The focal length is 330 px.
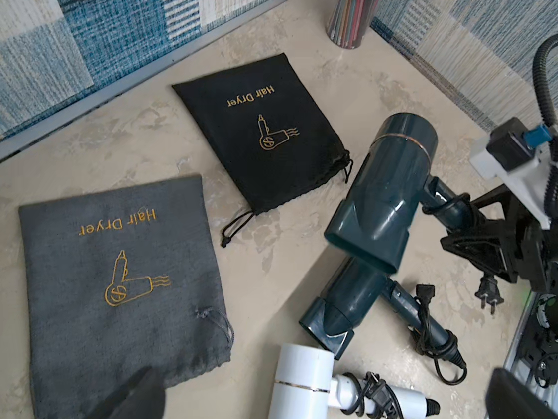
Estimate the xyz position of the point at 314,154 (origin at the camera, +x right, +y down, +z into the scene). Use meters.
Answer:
(0.062, -0.087, 0.556)

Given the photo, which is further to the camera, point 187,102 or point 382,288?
point 187,102

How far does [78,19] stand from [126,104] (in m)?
0.11

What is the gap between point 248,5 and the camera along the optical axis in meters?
0.68

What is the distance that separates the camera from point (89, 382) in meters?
0.40

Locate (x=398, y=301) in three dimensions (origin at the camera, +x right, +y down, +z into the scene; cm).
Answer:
(16.8, 11.9, 45.0)

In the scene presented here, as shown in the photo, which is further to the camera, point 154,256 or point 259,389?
point 154,256

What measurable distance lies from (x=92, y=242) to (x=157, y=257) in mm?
76

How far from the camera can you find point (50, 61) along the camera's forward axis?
48.4 centimetres

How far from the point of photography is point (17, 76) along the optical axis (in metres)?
0.47

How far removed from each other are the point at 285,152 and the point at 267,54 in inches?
8.14

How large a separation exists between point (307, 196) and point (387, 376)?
0.27 meters

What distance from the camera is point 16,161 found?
1.594ft

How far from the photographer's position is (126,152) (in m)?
0.51

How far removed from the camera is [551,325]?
487 millimetres

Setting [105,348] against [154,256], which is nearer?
[105,348]

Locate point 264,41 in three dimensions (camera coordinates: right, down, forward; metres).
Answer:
(-0.025, -0.302, 0.642)

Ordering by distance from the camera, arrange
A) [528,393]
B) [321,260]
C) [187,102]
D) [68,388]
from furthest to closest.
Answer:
[187,102] > [321,260] > [68,388] > [528,393]

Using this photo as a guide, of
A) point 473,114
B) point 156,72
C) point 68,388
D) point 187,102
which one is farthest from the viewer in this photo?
point 473,114

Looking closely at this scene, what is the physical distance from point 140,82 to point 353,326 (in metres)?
0.49

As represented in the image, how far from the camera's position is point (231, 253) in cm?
48.4

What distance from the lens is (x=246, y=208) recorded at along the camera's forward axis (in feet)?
1.68

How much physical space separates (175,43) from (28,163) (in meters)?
0.29
